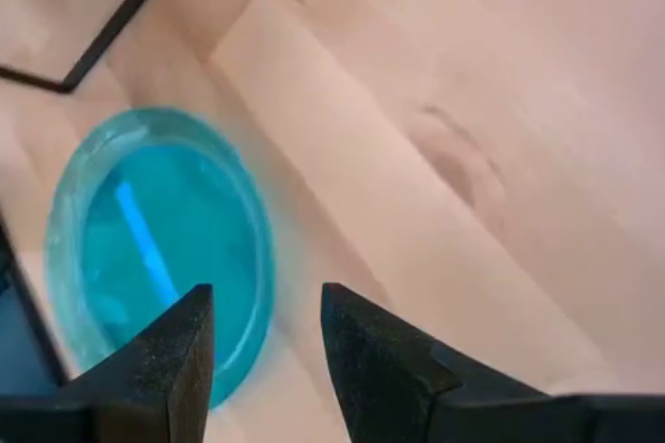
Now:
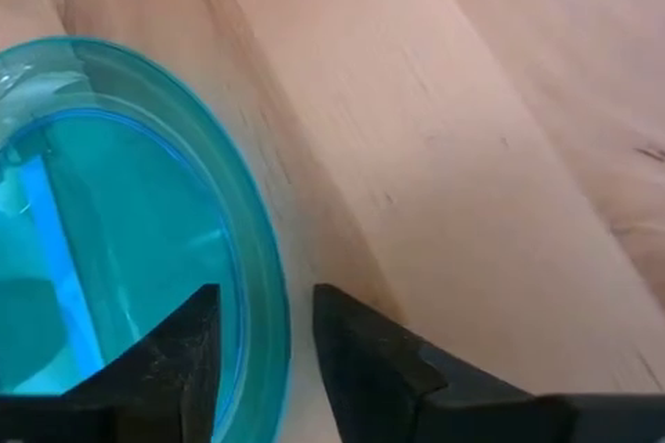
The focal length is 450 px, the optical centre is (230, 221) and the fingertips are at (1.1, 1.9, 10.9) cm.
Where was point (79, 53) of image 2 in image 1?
[141, 119]
